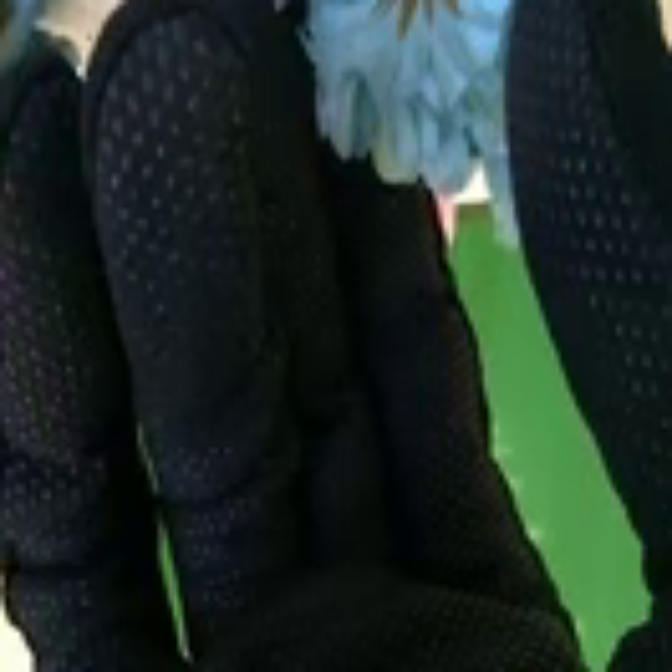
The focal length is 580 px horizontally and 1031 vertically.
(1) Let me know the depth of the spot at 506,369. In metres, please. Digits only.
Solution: 0.757
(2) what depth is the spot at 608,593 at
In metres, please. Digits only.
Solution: 0.721
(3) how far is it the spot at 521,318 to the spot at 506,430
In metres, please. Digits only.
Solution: 0.085
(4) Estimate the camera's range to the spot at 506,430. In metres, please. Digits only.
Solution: 0.754
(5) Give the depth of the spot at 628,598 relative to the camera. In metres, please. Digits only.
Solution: 0.716
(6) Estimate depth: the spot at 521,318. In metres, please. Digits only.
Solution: 0.756
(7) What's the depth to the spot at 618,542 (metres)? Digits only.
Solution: 0.720
